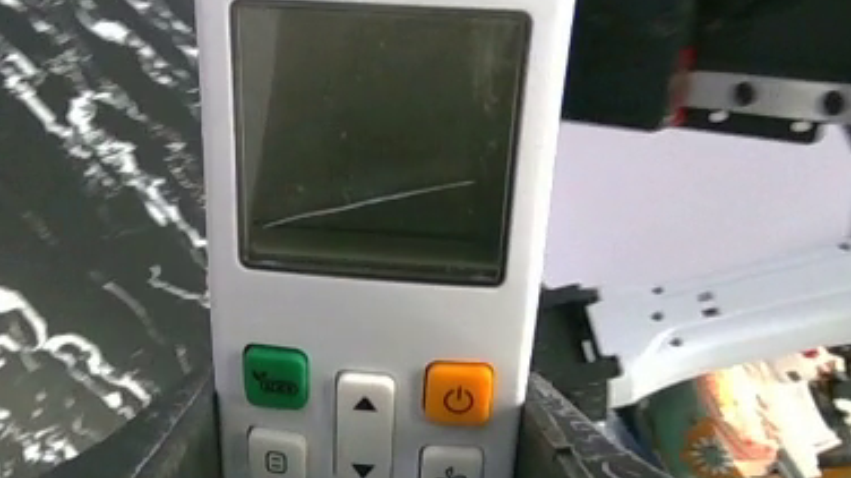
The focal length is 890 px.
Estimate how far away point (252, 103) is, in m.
0.111
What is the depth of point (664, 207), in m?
0.813
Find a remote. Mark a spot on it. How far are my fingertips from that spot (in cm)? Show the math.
Where the fingertips would meet: pixel (363, 394), depth ~ 14.9 cm
Remote: pixel (383, 1), depth ~ 10.4 cm
Forward = object depth - fingertip depth = 10.4 - 14.9 = -4.5 cm
Right of the fingertips ~ 0.3 cm
Down from the fingertips ~ -5.2 cm
Distance = sqrt(forward**2 + right**2 + down**2) = sqrt((-4.5)**2 + 0.3**2 + (-5.2)**2) = 6.9 cm
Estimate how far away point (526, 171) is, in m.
0.111
